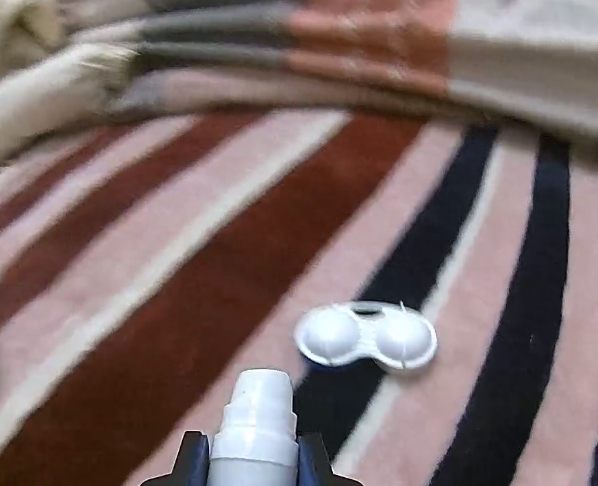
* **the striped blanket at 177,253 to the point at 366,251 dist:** 113 millimetres
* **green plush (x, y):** Can't see any green plush
